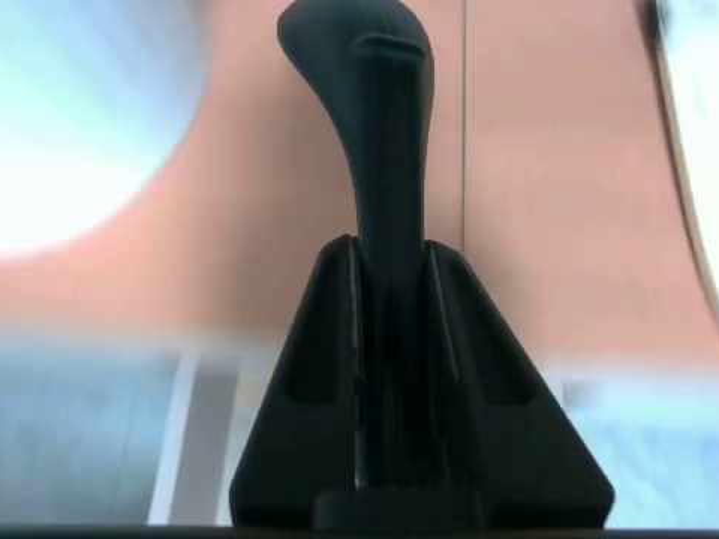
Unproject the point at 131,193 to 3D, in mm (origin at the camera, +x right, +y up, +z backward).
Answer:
(-105, 35, -223)

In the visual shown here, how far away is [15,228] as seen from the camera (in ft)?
0.689

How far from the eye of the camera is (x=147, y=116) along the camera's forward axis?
0.701 feet

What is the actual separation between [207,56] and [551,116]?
169mm

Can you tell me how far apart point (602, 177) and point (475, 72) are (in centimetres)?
8.1

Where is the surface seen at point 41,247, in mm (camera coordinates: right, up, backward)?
(-144, 10, -219)

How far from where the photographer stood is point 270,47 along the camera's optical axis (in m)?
0.252

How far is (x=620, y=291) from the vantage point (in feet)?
0.647

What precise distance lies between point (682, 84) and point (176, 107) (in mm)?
229

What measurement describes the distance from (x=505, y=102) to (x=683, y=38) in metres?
0.086

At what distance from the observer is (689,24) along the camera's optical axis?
0.231 metres

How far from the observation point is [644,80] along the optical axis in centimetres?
23.1

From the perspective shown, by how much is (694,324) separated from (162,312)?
216 mm

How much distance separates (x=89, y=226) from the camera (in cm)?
21.9

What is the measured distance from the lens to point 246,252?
0.214 metres

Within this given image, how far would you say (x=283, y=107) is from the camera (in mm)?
239

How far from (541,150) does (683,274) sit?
78 mm

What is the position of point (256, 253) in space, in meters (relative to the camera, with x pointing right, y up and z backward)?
(-0.045, 0.007, -0.213)
